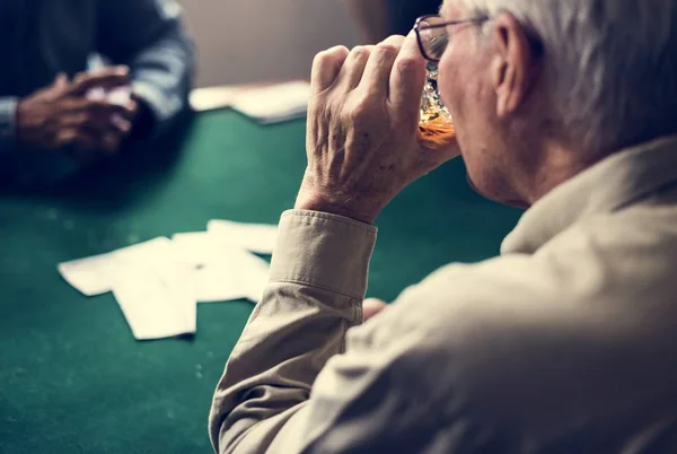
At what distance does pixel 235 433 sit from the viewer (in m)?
0.89

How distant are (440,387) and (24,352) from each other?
80cm

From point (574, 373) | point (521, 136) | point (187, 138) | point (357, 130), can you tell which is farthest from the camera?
point (187, 138)

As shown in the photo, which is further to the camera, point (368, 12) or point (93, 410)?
point (368, 12)

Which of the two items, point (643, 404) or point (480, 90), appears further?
point (480, 90)

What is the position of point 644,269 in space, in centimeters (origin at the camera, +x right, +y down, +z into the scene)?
(24, 3, 67)

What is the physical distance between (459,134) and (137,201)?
1017 mm

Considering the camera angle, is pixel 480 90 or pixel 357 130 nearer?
pixel 480 90

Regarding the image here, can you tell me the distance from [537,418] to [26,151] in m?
1.58

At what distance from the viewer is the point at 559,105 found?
0.75m

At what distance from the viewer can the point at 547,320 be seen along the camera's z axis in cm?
65

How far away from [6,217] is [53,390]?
652mm

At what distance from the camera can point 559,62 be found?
725 millimetres

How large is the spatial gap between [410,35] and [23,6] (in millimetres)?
1500

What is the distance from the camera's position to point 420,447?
2.27ft

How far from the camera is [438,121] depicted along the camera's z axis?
1.07 meters

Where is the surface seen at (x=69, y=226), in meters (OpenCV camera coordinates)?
(-0.53, 0.00, 1.64)

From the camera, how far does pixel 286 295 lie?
3.12 feet

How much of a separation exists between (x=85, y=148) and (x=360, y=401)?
4.74 feet

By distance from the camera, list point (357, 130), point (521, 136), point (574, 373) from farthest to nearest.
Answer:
point (357, 130) → point (521, 136) → point (574, 373)

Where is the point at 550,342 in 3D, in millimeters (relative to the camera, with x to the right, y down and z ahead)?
(163, 89, 645)

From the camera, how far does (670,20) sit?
2.21 feet

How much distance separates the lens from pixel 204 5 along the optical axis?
3572 mm
